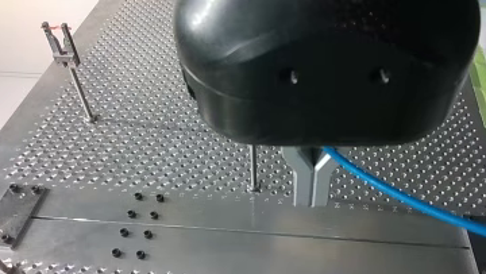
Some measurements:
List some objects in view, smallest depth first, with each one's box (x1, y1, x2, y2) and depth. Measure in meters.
1. metal post with clamp: [42, 22, 97, 123], 0.581 m
2. thin metal post: [248, 144, 259, 192], 0.587 m
3. thin metal post: [69, 67, 96, 123], 0.673 m

